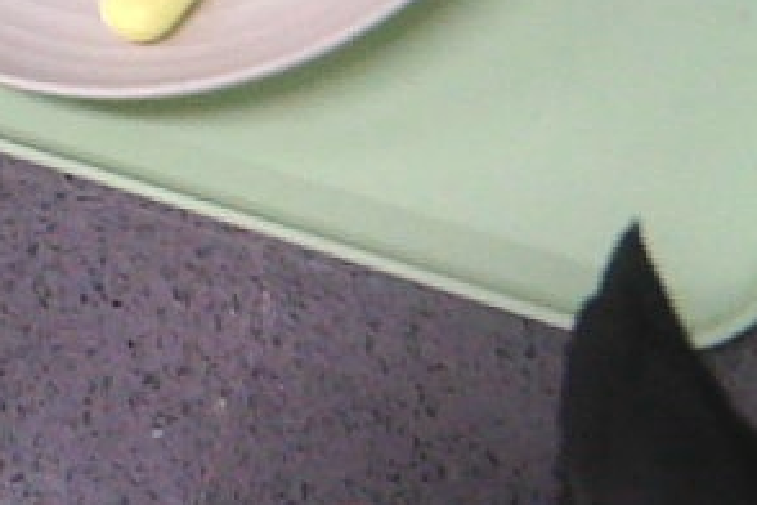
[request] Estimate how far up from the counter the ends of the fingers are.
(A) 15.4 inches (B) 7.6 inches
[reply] B
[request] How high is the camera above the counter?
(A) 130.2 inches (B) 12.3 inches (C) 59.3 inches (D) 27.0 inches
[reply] B
